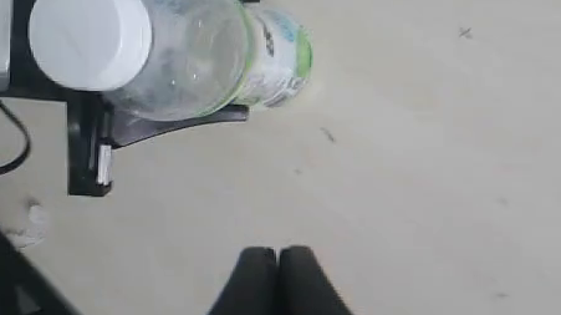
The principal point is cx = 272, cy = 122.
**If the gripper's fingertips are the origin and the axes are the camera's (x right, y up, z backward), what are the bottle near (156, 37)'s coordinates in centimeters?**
(-4.5, 6.5, -10.9)

